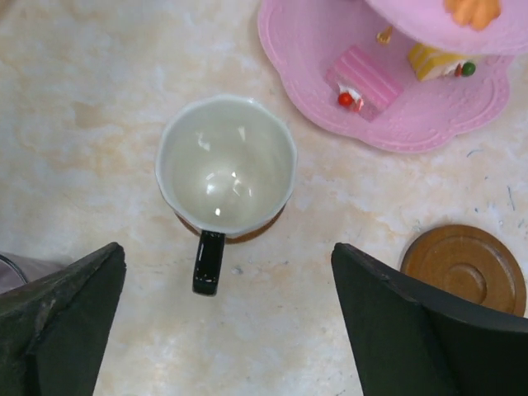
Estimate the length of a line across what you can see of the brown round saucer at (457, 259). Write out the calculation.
Real span ≈ 10.2 cm
Opposite edges: (416, 240), (525, 286)
Apparent span = √((525 − 416)² + (286 − 240)²) = 118 px
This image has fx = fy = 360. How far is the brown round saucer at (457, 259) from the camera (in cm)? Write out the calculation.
Distance from the camera = focal length × real span ÷ apparent span = 360 × 10.2 ÷ 118 = 31.1 cm
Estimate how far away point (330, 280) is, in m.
0.32
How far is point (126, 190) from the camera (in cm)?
32.4
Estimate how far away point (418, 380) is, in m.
0.08
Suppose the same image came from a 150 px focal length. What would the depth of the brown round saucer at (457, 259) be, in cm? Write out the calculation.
Distance from the camera = focal length × real span ÷ apparent span = 150 × 10.2 ÷ 118 = 13.0 cm
